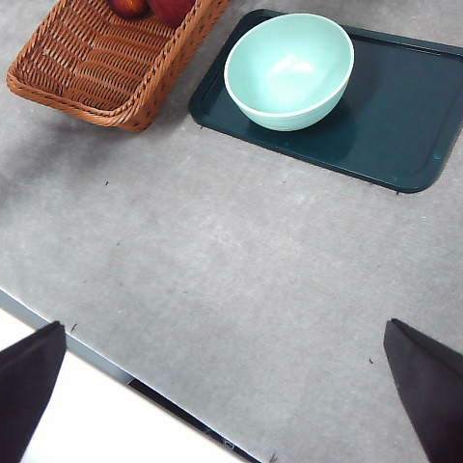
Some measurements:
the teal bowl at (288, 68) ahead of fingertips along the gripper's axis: 385 mm
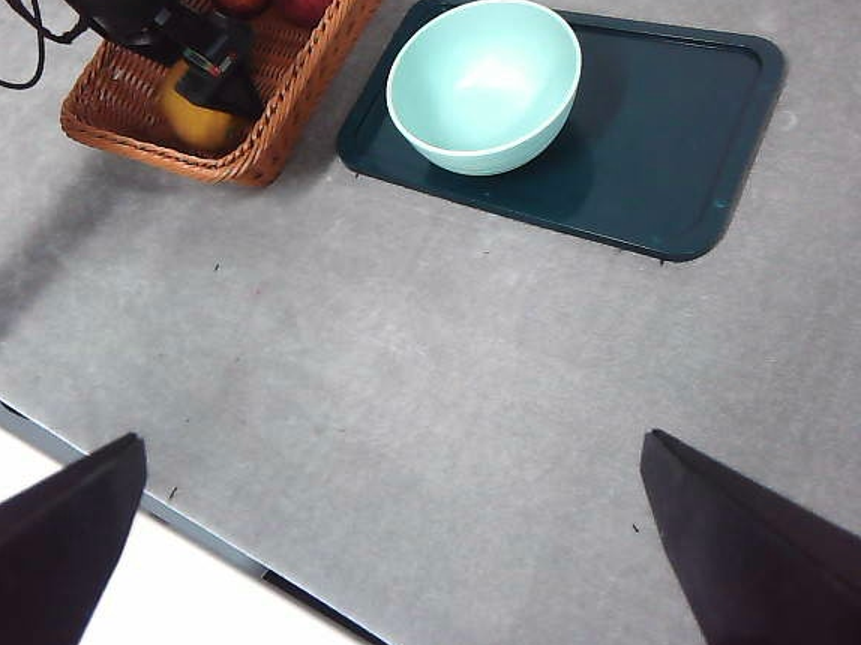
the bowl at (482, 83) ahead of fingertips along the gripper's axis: 387 mm
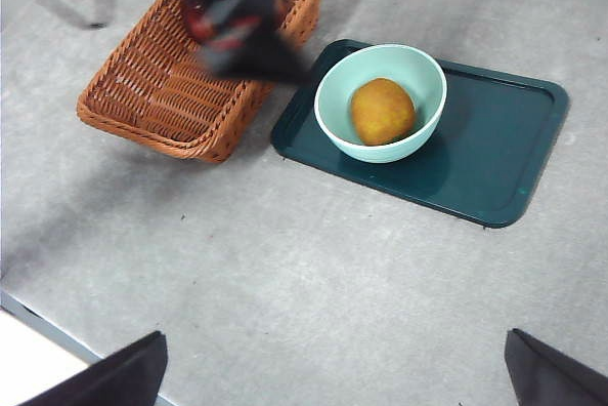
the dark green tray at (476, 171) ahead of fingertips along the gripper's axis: 317 mm
